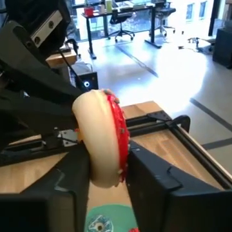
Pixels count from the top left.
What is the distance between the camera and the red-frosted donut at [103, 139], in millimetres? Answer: ~90 millimetres
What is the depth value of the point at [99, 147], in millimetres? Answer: ~90 millimetres
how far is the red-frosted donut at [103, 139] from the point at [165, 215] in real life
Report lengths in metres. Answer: ~0.037 metres
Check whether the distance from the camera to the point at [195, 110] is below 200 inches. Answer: yes
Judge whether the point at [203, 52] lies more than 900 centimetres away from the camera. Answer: no
